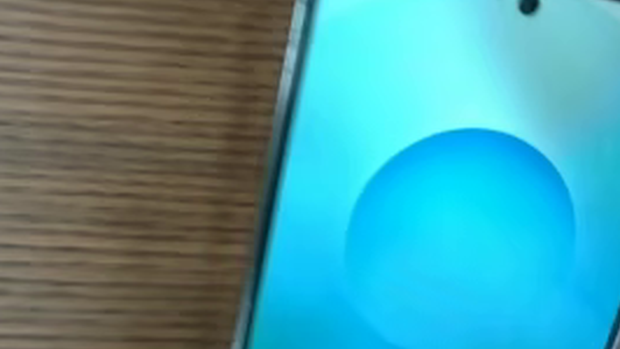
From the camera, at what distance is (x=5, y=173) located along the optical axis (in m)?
0.13

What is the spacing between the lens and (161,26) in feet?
0.41

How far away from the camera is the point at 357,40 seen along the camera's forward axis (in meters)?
0.12

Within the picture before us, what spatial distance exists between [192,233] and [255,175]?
0.050 ft

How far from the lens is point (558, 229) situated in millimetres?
132

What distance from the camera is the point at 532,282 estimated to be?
0.440 ft

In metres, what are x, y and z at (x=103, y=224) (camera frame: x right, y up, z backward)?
(-0.035, -0.009, -0.131)

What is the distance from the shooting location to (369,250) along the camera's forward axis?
12.9 centimetres

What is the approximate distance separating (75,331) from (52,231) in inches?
0.75

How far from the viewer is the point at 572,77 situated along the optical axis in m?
0.12

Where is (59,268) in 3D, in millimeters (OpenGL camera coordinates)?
(-44, -17, -132)

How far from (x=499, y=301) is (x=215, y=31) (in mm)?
68

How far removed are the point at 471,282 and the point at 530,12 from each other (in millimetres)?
47

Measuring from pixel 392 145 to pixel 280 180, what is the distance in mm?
19

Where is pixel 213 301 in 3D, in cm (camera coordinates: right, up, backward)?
(-1.7, -2.3, -13.7)

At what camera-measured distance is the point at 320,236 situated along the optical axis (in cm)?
12.7

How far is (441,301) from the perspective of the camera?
133 mm

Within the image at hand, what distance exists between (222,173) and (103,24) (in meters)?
0.03
